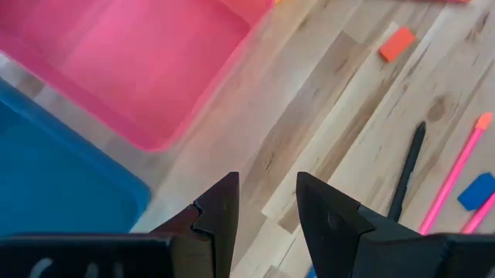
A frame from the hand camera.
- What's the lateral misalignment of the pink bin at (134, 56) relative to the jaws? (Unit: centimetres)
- Left: 13.6 cm.
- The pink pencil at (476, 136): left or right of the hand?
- Right.
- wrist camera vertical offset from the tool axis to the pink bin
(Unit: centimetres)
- Up: 5.0 cm.
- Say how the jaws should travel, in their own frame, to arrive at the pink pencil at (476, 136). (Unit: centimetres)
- Right: 26.5 cm; down: 4.1 cm; forward: 18.9 cm.
